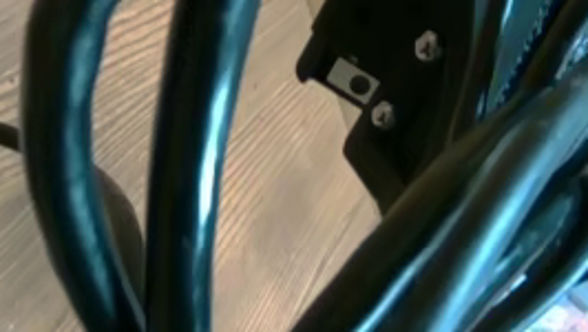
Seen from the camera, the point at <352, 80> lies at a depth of 21.8 centimetres.
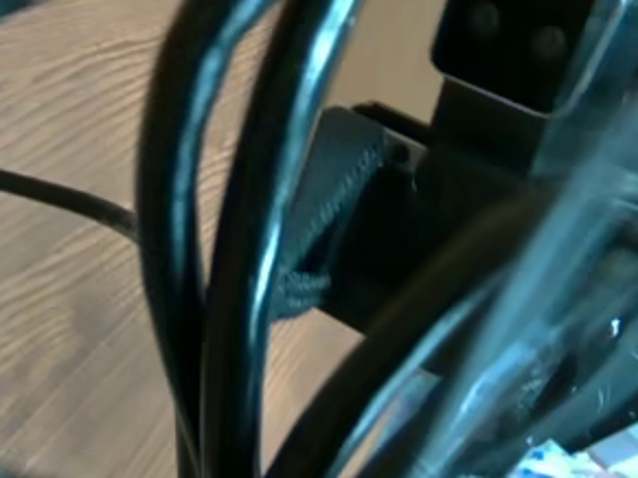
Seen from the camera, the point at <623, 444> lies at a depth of 31.9 centimetres.
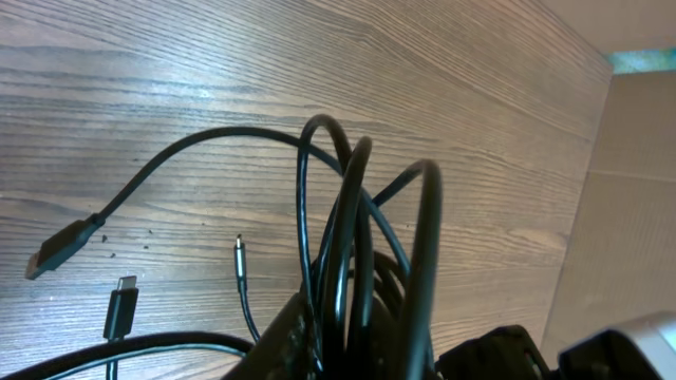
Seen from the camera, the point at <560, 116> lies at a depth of 64.9 centimetres.
